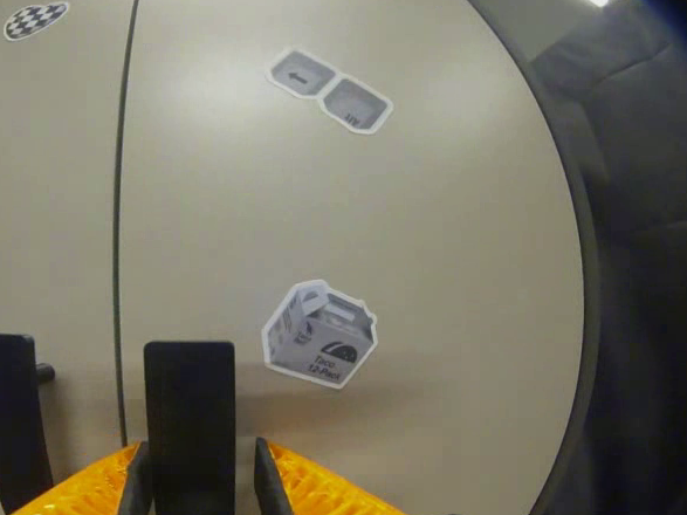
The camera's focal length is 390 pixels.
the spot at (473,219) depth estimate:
19 cm
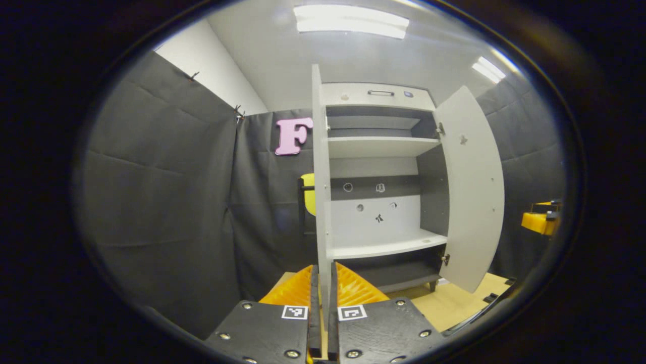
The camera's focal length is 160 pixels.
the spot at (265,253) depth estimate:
62 cm
